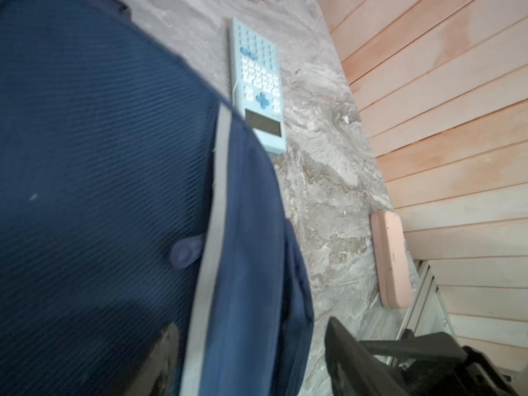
(1) Quick sanity check: is the light-blue calculator closer than 100mm to the end effector tips? Write 1 for yes and 0 for no.
Solution: 0
(2) Quick sanity check: is the navy fabric at (79, 116) closer than 200mm to the end effector tips? Write 1 for yes and 0 for no.
Solution: 1
